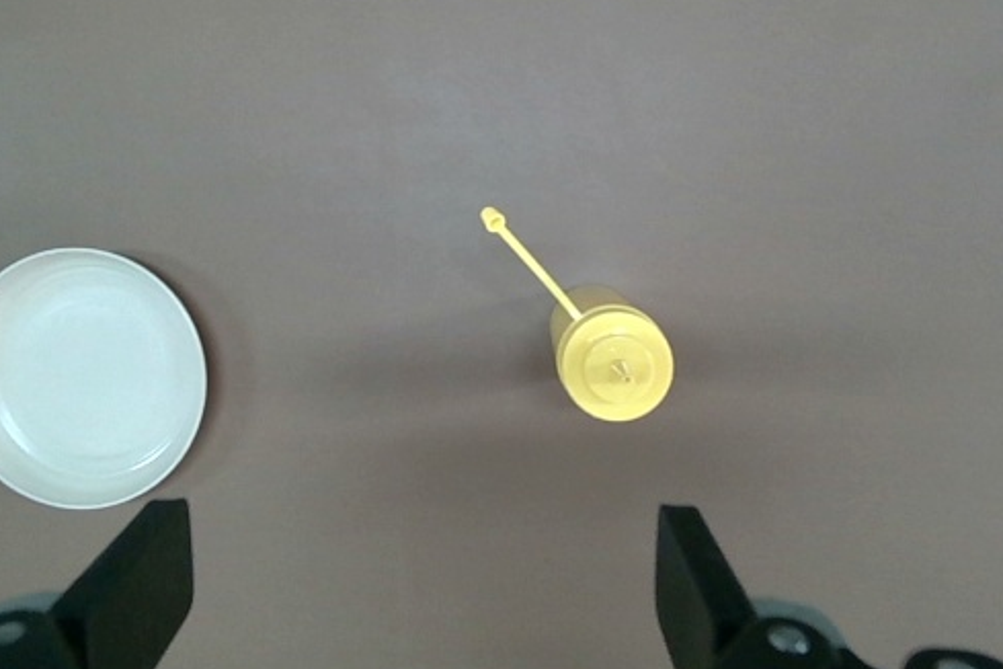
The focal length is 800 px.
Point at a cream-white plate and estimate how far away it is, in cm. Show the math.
Location: (78, 376)
Endpoints: (78, 249), (78, 509)
Span in pixels = 509 - 249 = 260 px
Actual span ≈ 19.8 cm
Depth = focal length * actual span / span in pixels = 800 * 19.8 / 260 = 60.9 cm
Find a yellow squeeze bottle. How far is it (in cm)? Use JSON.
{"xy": [612, 362], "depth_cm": 42.9}
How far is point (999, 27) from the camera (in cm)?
58.2
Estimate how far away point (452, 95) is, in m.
0.601
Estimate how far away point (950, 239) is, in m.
0.587
